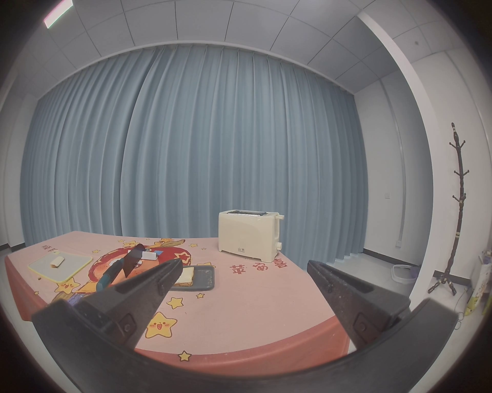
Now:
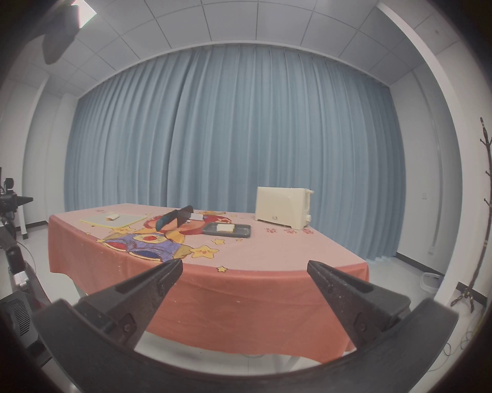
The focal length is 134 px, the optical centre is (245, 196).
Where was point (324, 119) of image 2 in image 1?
[289, 127]
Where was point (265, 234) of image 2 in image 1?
[232, 278]
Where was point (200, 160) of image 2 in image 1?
[155, 173]
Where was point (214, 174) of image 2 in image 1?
[171, 189]
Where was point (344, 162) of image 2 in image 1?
[309, 170]
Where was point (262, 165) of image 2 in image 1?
[225, 177]
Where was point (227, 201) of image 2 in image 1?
[187, 218]
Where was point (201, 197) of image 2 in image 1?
[158, 216]
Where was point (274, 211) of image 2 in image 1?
[239, 242]
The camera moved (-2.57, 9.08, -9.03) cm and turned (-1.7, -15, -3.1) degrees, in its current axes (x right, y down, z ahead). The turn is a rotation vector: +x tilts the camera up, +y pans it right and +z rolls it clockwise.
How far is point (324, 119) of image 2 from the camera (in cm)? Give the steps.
Match in image 1: (289, 127)
Lens distortion: too large to triangulate
Estimated depth ≈ 121.2 cm
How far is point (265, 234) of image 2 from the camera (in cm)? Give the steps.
Match in image 1: (232, 278)
Lens distortion: too large to triangulate
Estimated depth ≈ 42.8 cm
